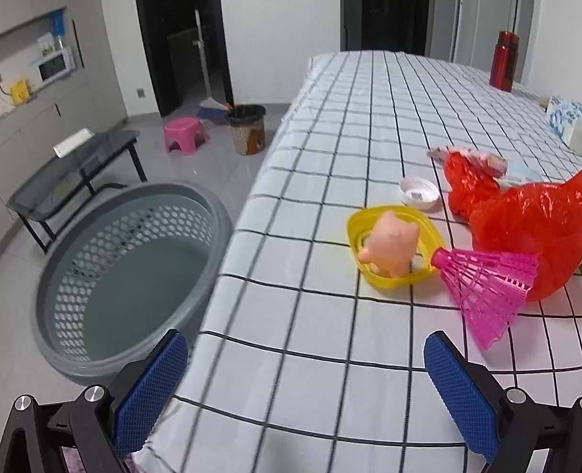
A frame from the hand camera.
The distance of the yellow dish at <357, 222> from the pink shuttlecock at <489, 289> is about 11.5 cm.
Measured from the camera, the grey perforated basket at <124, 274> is 40.2 cm away.
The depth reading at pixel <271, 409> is 14.5 cm.
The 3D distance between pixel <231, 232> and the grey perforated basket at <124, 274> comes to 24.2 cm.
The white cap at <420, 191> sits 27.1 cm from the camera.
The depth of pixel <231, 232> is 28.1 cm.
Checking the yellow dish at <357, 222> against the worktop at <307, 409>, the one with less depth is the worktop.
